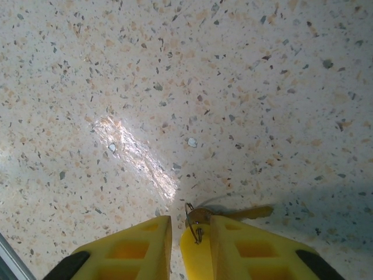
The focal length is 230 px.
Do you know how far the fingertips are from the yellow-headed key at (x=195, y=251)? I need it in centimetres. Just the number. 1.2
